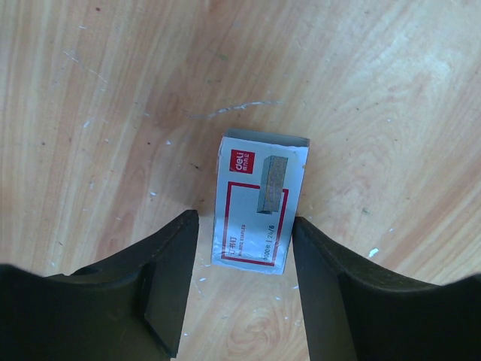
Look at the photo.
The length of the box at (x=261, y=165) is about 2.6 inches.
